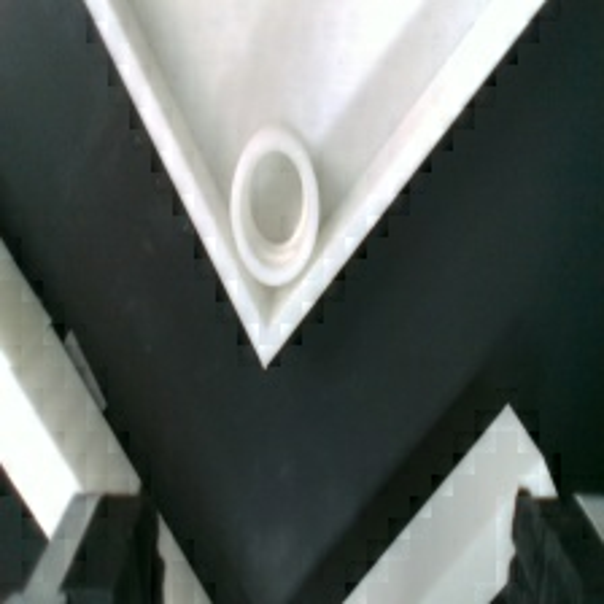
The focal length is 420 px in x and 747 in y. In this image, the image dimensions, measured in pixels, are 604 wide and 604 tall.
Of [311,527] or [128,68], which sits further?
[311,527]

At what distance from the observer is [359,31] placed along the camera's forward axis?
165mm

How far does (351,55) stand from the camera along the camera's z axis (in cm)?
16.7

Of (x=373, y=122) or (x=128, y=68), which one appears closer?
(x=128, y=68)

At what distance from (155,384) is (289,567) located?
83 mm

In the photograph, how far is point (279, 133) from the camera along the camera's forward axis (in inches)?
5.80

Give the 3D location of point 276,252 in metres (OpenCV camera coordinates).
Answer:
(-0.012, -0.010, 0.168)

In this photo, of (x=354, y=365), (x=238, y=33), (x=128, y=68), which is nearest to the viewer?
(x=128, y=68)

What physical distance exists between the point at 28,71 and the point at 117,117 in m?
0.036

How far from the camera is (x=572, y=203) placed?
7.38 inches

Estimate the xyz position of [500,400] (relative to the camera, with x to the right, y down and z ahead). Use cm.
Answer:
(9.1, 2.7, 20.1)

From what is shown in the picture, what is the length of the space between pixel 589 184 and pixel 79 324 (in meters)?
0.226

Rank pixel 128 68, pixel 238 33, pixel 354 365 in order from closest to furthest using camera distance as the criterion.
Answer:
pixel 128 68 → pixel 238 33 → pixel 354 365

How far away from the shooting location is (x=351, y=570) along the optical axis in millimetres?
214

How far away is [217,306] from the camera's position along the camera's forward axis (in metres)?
0.189

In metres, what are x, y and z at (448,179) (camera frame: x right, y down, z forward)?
(0.061, -0.028, 0.183)

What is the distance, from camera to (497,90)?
0.178 m

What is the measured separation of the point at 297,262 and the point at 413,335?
6.7 cm

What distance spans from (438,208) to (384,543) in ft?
0.315

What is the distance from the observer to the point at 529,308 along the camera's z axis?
7.63 inches

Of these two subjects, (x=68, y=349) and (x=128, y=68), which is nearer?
(x=128, y=68)

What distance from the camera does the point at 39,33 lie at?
0.550ft

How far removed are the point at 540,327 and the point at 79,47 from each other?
209 millimetres
